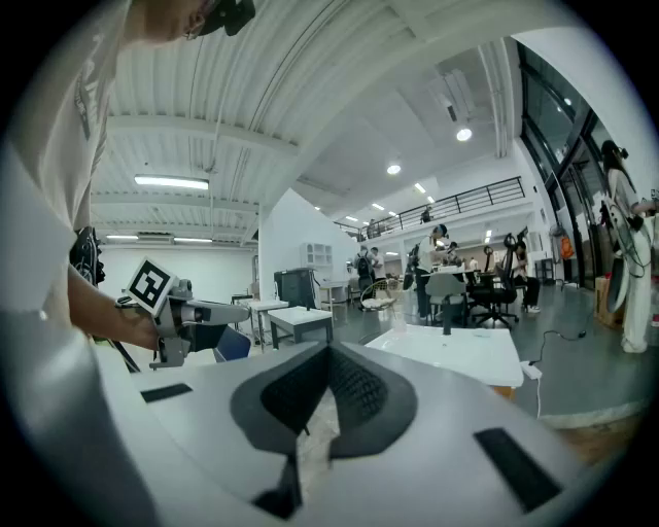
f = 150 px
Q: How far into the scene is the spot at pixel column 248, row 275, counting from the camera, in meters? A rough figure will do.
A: The depth of the spot at pixel column 248, row 275 is 4.99 m.
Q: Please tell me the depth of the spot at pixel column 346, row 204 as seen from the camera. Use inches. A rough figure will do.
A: The spot at pixel column 346, row 204 is at a depth of 328 in.
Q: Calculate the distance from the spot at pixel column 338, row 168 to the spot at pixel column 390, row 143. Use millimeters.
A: The distance separating the spot at pixel column 338, row 168 and the spot at pixel column 390, row 143 is roughly 2336 mm.
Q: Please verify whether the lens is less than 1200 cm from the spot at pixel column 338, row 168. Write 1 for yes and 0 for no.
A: 1
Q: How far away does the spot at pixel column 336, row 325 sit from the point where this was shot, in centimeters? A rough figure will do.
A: Looking through the camera, the spot at pixel column 336, row 325 is about 260 cm away.
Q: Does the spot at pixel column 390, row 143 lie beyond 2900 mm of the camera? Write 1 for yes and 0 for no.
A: 1
